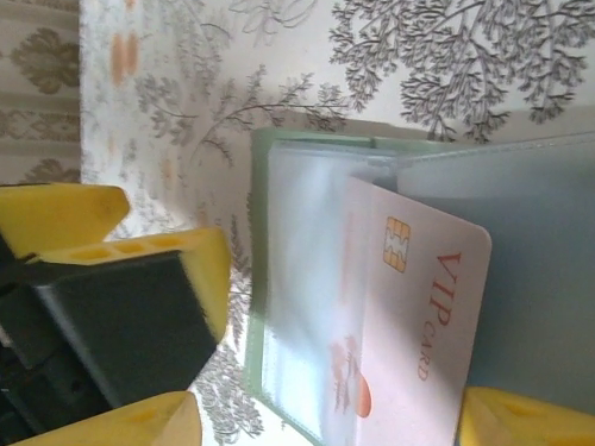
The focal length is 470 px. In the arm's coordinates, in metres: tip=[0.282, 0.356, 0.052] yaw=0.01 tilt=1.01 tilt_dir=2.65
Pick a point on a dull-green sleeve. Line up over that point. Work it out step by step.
Dull-green sleeve: pixel (559, 246)
Spot straight below the gripper: (416, 384)
Offset right in the picture ≈ 0.028 m
Offset up in the picture ≈ 0.033 m
Picture right, in the arm's axes = (cos(yaw), sin(yaw)) = (cos(0.01), sin(0.01)) = (1.000, 0.010)
Picture up, in the arm's axes = (-sin(yaw), cos(yaw)) = (-0.010, 1.000)
Move = offset right × picture right + offset up × picture up = 0.028 × (1.000, 0.010) + 0.033 × (-0.010, 1.000) = (0.028, 0.033) m
New position = tip + move = (0.282, 0.356) + (0.028, 0.033) = (0.310, 0.389) m
Distance to move = √(0.028² + 0.033²) = 0.043 m
Lined up already (within 0.02 m)? 0.043 ≥ 0.02, so no
